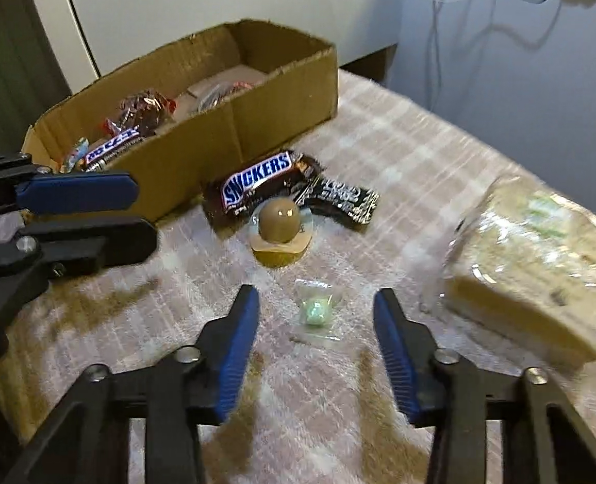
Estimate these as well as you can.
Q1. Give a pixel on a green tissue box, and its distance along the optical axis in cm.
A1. There isn't a green tissue box in this view.

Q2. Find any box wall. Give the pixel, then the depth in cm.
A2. [207, 136], 18.6cm

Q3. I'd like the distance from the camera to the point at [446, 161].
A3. ~21.6cm

